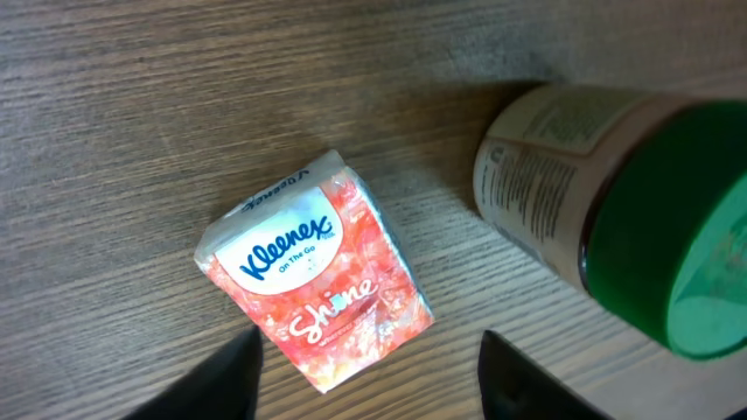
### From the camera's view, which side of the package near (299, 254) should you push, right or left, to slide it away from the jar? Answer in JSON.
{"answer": "right"}

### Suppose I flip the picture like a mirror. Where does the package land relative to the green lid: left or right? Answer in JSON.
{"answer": "right"}

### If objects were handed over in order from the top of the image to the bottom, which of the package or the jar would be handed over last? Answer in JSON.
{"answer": "the package"}

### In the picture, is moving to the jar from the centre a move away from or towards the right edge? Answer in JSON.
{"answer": "towards"}

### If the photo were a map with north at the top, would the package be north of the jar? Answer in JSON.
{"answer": "no"}

